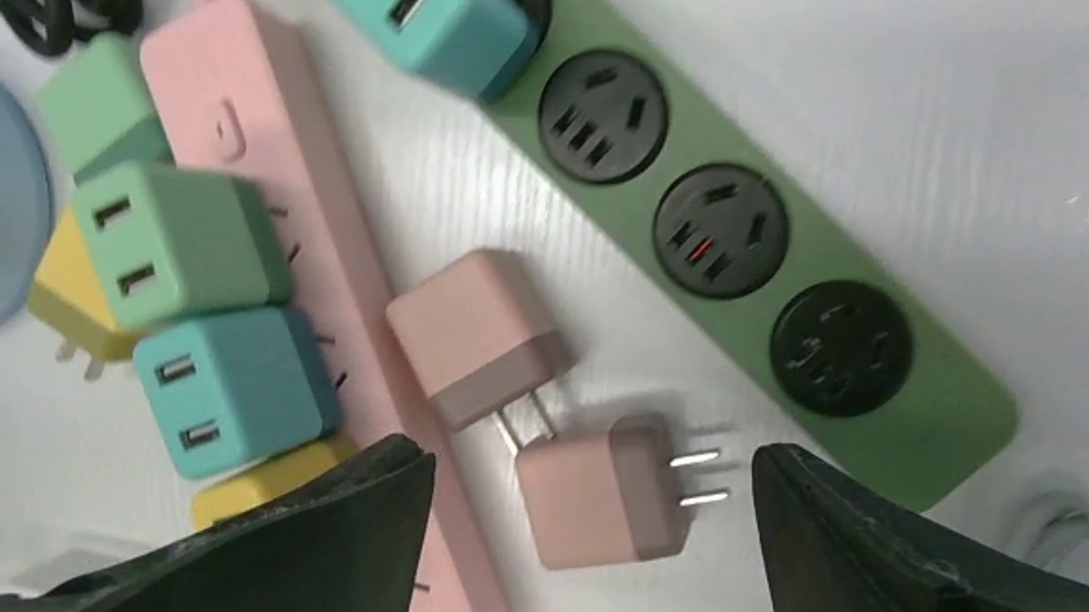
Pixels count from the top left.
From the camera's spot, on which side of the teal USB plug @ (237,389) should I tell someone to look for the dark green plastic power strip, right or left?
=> right
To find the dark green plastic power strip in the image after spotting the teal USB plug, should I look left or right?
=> right
